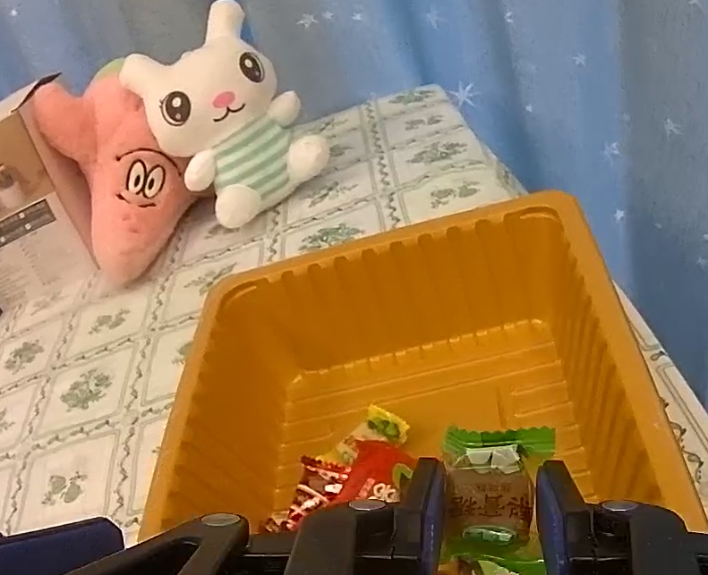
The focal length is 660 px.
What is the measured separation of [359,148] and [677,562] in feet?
1.963

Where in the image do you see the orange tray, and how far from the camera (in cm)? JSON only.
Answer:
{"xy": [403, 271], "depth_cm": 37.1}

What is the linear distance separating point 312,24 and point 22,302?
1.400ft

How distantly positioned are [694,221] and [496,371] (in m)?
0.598

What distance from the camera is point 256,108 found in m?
0.559

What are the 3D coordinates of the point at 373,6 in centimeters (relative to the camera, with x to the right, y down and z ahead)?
(1.2, -30.6, 69.1)

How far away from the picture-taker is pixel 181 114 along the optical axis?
0.540m

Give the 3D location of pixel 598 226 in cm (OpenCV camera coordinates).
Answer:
(32.8, -8.5, 86.5)

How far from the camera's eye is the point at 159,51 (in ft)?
2.361

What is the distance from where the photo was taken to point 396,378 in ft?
1.222

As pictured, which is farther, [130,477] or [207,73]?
[207,73]

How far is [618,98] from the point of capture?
761 millimetres

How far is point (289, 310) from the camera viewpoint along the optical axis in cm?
38.8

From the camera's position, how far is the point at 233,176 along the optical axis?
56.2cm

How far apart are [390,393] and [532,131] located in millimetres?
543

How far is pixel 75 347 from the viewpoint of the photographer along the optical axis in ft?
1.722

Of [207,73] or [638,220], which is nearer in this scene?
[207,73]

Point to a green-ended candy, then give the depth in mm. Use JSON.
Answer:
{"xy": [492, 494], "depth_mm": 129}

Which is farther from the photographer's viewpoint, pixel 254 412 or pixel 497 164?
pixel 497 164
